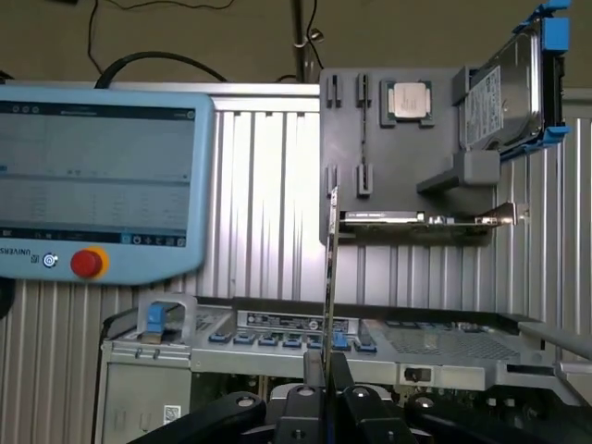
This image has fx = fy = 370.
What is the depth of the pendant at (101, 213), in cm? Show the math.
Physical size ≈ 22.8 cm
Endpoints: (98, 282), (108, 89)
Size in the image = √((108 − 98)² + (282 − 89)²) = 193 px
Depth = focal length × physical size / size in the image = 370 × 22.8 / 193 = 43.7 cm
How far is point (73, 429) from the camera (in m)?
0.439
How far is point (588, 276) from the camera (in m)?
0.436
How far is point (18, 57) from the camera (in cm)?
135.5
